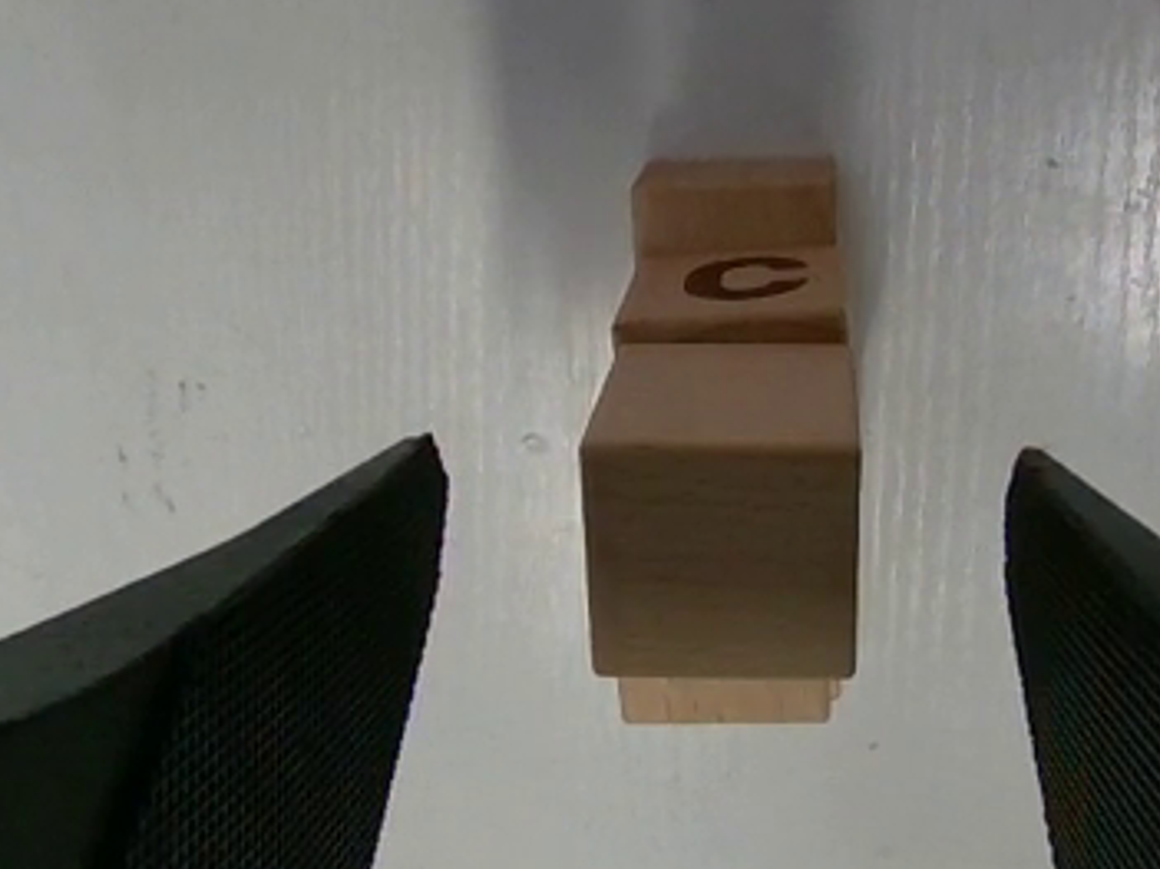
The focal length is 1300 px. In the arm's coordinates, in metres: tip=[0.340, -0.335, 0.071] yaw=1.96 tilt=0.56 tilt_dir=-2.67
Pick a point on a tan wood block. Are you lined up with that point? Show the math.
Tan wood block: pixel (695, 206)
Spot straight below the gripper: (717, 465)
Gap right in the image ≈ -0.007 m
Gap up in the image ≈ 0.019 m
Image right, in the arm's axes = (cos(yaw), sin(yaw)) = (cos(1.96), sin(1.96)) = (-0.379, 0.925)
Image up, in the arm's axes = (-sin(yaw), cos(yaw)) = (-0.925, -0.379)
Move = gap right × image right + gap up × image up = -0.007 × (-0.379, 0.925) + 0.019 × (-0.925, -0.379) = (-0.015, -0.014) m
New position = tip + move = (0.340, -0.335) + (-0.015, -0.014) = (0.325, -0.349) m
Distance to move = √((-0.015)² + (-0.014)²) = 0.021 m
Lined up (within 0.02 m)? 0.021 ≥ 0.02, so no
